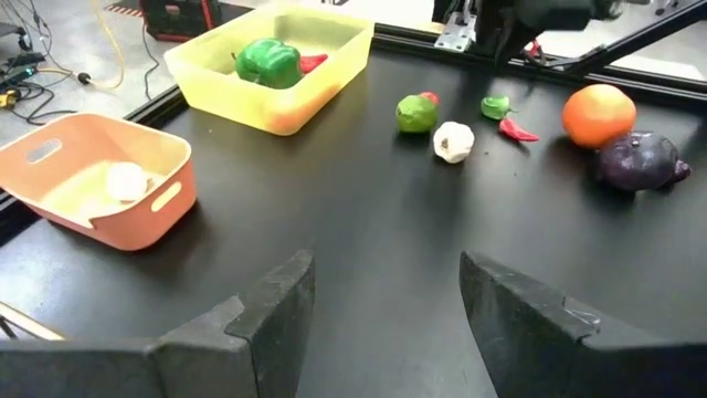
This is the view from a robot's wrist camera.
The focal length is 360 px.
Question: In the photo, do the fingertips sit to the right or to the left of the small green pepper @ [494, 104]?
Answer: left

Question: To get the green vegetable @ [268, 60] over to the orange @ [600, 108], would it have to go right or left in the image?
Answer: right

